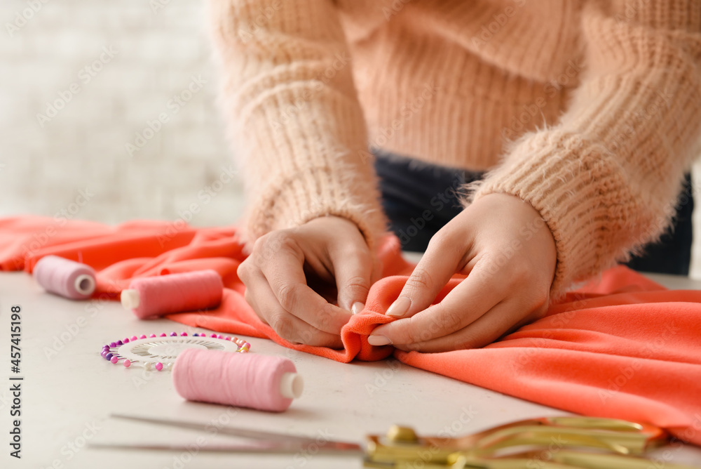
Is the width of the thread spool at 237,379 above 10 mm? True or false?

True

Range to the thread spool at 237,379 (millimeters)? Leave out the unit.

444

how long the thread spool at 237,379 is (millimeters)? Leave out the unit.

62

